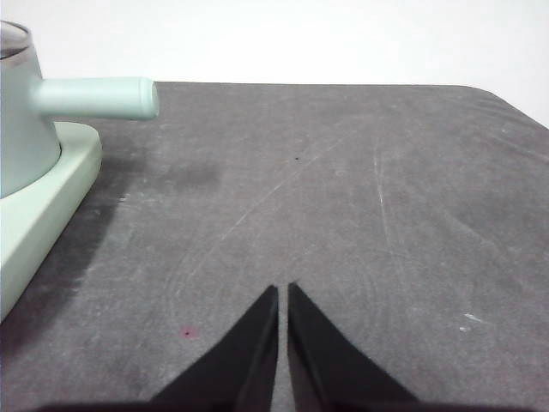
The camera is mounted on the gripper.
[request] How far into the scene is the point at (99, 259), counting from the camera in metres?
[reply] about 0.302m
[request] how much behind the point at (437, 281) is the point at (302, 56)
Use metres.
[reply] about 0.383m
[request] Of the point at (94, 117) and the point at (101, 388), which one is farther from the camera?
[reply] the point at (94, 117)
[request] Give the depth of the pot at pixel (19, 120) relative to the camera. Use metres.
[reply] about 0.265m
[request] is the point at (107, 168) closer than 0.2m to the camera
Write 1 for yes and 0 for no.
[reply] 0
